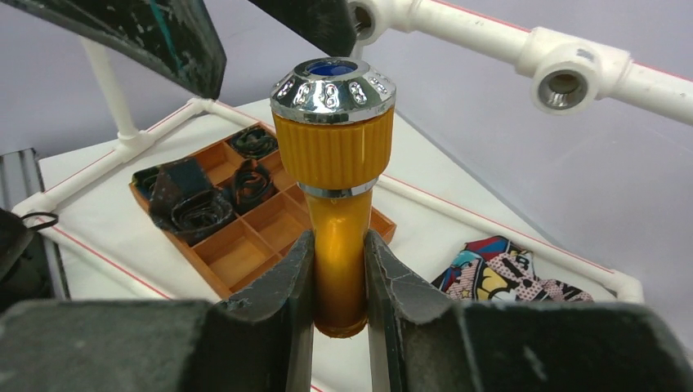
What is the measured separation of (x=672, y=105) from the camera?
0.23m

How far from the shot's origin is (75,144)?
68.5 centimetres

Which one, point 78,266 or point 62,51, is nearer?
point 78,266

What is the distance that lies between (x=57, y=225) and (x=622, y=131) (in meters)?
0.86

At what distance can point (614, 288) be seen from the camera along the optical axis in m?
0.57

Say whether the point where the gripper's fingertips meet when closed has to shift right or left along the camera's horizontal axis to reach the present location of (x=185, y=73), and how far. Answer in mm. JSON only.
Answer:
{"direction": "left", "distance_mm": 39}

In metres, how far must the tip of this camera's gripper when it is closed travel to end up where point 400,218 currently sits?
0.49

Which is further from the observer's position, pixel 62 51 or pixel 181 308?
pixel 62 51

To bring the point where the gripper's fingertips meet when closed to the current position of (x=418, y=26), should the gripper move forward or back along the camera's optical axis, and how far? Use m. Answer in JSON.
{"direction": "forward", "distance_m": 0.124}

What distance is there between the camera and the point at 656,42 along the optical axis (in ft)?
1.47

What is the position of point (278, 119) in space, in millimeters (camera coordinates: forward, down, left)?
(103, -23, 19)

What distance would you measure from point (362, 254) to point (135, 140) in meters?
0.66

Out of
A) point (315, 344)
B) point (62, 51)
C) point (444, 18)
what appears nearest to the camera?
point (444, 18)

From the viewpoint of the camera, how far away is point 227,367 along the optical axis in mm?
47

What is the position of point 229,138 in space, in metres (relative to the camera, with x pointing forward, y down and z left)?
(0.644, -0.107, 0.211)

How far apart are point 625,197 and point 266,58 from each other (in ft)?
2.42

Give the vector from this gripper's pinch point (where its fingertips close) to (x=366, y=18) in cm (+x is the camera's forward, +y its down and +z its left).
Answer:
(11.4, -15.1, -1.8)

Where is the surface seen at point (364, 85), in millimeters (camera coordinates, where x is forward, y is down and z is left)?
(99, -32, -6)

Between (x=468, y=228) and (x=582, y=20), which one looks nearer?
(x=582, y=20)

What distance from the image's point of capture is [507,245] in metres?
0.57

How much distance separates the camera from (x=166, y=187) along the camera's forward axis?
0.52 m

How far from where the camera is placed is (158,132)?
68.5 centimetres

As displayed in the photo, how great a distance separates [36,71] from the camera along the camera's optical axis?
1.873 ft

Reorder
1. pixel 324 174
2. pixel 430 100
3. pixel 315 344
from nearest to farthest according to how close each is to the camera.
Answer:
1. pixel 324 174
2. pixel 315 344
3. pixel 430 100

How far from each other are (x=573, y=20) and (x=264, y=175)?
1.708ft

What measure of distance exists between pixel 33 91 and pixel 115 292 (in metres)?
0.39

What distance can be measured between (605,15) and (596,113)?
0.13m
